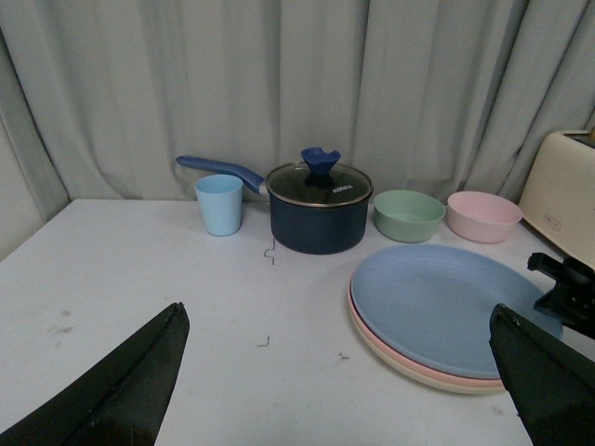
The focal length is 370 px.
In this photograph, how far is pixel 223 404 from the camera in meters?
0.350

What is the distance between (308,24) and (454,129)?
0.300m

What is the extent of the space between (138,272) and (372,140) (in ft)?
1.386

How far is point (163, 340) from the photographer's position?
0.084 meters

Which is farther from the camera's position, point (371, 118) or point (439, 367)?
point (371, 118)

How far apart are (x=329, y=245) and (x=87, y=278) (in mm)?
348

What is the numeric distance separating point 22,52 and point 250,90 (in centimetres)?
33.3

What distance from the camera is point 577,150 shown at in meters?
0.550

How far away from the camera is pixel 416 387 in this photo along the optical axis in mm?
369

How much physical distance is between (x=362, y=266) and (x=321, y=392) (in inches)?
6.82

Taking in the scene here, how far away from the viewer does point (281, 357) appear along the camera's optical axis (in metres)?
0.399

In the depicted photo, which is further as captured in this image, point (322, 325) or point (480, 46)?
point (480, 46)

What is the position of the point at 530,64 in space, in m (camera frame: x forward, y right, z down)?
(0.560, 0.356, -0.250)

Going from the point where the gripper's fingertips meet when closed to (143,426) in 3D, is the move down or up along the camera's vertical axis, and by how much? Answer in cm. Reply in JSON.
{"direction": "down", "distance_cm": 2.1}

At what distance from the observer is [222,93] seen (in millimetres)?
576

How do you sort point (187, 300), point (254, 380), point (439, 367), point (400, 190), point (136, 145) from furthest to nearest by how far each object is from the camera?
point (400, 190)
point (136, 145)
point (187, 300)
point (254, 380)
point (439, 367)

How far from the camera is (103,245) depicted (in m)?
0.582

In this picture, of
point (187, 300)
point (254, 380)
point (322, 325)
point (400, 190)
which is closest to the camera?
point (254, 380)

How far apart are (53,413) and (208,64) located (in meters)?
0.568

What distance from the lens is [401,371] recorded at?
1.203ft

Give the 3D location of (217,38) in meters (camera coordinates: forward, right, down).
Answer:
(0.530, -0.115, -0.273)

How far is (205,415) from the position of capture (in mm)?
339

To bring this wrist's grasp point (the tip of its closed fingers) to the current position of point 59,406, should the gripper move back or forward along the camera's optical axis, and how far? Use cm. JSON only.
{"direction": "back", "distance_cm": 3.7}

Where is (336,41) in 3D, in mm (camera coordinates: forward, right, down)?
(535, 56, -271)

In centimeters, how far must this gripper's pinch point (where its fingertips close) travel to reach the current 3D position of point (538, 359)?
5.0

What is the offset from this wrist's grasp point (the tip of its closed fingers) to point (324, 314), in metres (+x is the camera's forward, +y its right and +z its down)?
(0.355, 0.025, 0.085)

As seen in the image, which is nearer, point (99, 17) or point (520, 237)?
point (99, 17)
